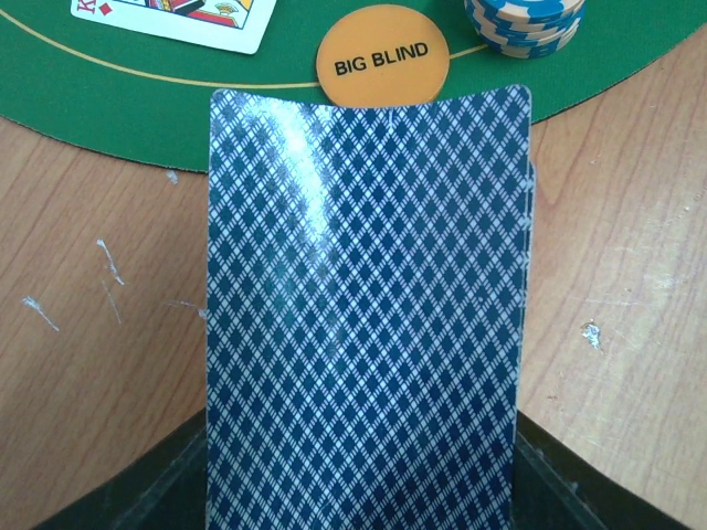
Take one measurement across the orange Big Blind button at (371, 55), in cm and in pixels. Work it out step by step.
Real size ≈ 4.8 cm
Edge pixels: (317, 59), (448, 51)
Apparent size = √((448 - 317)² + (59 - 51)²) = 131 px
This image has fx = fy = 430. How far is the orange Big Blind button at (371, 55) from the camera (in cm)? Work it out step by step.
Distance from the camera = focal length · real size / apparent size = 430 · 4.8 / 131 = 15.8 cm
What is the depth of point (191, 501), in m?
0.07
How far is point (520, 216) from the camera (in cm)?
7.2
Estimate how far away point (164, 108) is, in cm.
16.5
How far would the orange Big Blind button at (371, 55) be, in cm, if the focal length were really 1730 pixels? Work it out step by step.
Distance from the camera = focal length · real size / apparent size = 1730 · 4.8 / 131 = 63.4 cm
